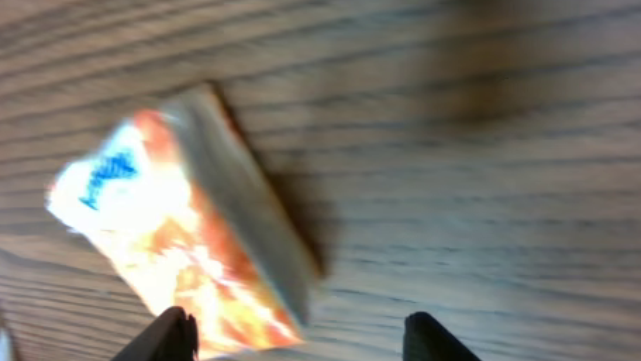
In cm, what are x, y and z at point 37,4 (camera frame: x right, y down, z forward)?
(-8.7, -5.4, 13.6)

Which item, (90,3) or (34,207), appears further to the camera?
(34,207)

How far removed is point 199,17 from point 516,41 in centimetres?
8.3

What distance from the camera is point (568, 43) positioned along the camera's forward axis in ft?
0.34

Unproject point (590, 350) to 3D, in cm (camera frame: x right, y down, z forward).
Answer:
(7.9, 4.9, 13.5)

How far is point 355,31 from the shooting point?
0.12 m

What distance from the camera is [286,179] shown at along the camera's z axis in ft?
0.45

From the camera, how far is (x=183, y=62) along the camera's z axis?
13.1cm

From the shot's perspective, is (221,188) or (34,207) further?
(34,207)

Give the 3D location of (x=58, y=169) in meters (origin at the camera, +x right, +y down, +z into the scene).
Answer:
(-0.094, -0.004, 0.161)

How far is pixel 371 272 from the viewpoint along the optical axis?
14.4 cm

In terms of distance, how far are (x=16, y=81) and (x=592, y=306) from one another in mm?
193

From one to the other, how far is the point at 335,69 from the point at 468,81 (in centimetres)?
3.4

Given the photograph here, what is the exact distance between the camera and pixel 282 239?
134 mm

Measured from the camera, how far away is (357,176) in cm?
13.2

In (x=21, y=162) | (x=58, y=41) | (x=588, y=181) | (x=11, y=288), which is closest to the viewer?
(x=588, y=181)

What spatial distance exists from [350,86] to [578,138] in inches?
2.28

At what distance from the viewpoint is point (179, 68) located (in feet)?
0.43

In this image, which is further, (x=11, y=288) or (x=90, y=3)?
(x=11, y=288)

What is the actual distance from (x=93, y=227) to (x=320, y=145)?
0.07 m

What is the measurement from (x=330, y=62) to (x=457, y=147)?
0.04 m

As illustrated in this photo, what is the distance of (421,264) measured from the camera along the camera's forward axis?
0.454 ft

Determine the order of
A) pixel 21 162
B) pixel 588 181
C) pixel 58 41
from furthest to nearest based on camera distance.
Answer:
pixel 21 162, pixel 58 41, pixel 588 181
